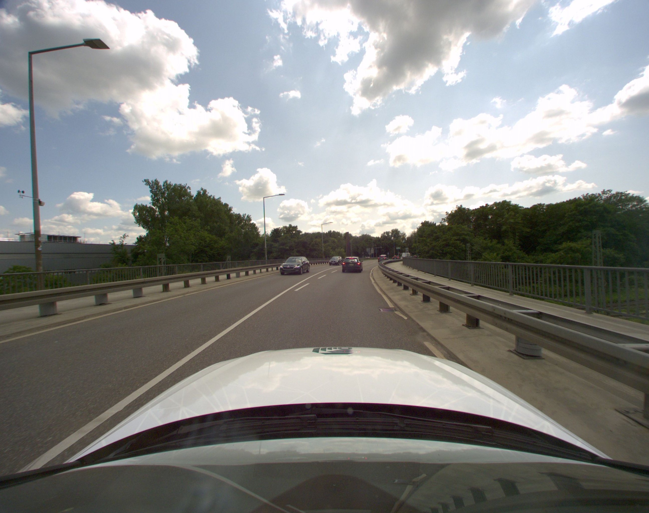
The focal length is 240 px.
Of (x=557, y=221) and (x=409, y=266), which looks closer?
(x=409, y=266)

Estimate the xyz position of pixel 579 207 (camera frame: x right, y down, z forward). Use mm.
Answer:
(61133, -11526, 59300)

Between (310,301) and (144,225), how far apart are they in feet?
262

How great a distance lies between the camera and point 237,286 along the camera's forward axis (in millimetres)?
12440

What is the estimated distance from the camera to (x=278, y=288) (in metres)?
11.3

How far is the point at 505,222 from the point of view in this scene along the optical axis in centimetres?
6620

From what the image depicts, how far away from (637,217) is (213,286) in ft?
333

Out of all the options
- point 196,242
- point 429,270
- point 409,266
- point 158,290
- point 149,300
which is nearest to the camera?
point 149,300

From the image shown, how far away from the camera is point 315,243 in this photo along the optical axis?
177 ft

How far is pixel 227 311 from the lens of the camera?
21.9ft

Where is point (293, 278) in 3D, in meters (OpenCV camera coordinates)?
(-2.42, 1.60, 16.53)

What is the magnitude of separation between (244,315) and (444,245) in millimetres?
61748

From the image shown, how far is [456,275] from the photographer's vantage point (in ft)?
37.3

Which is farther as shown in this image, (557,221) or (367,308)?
(557,221)

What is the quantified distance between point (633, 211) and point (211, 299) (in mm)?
102464

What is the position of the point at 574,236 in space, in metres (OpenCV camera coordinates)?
(58.72, -4.31, 58.20)

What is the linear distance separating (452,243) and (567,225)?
1153 inches

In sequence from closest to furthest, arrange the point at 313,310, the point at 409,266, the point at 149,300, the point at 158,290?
the point at 313,310 → the point at 149,300 → the point at 158,290 → the point at 409,266

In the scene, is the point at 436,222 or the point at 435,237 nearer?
the point at 435,237

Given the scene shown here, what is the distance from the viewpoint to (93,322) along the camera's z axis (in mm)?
5624

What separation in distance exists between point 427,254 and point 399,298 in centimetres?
5480

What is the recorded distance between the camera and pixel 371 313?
6528 mm

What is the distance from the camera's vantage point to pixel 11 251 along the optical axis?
228ft
